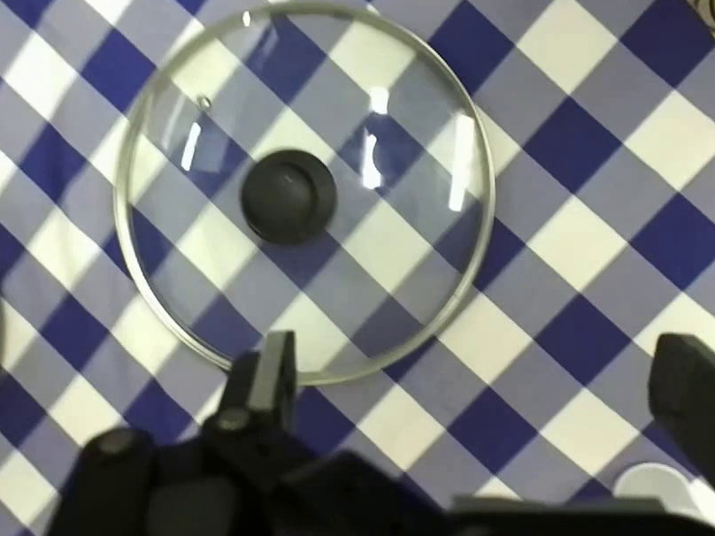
1. Judge whether the spot at pixel [457, 389] lies more than 9 inches away from the camera.
Yes.
2. How far does the spot at pixel [390, 58] lie from the point of view of this shot?
It's roughly 15.9 inches from the lens.
3. Please compare the spot at pixel [278, 531] and the spot at pixel [570, 292] and say which is nearer to the camera.
Should be the spot at pixel [278, 531].
